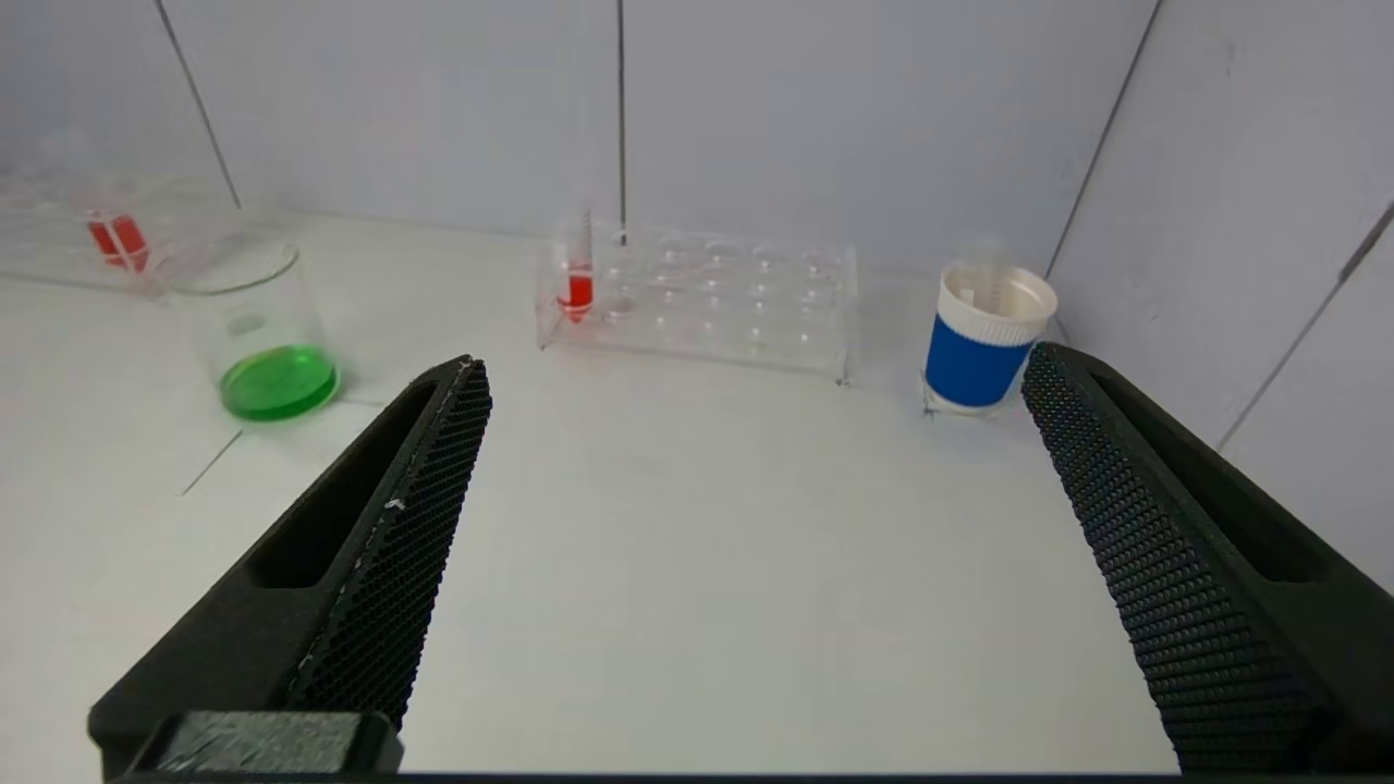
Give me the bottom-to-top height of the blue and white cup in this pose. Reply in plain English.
It stands 3.4 inches high.
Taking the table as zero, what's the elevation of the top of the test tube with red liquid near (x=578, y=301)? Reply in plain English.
Its top is 3.0 inches up.
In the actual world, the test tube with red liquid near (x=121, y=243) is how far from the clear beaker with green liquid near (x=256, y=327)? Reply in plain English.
About 9.5 inches.
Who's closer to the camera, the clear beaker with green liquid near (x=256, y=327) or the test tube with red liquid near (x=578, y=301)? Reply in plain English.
The nearer one is the clear beaker with green liquid.
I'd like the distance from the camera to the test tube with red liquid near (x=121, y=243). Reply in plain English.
About 21.5 inches.
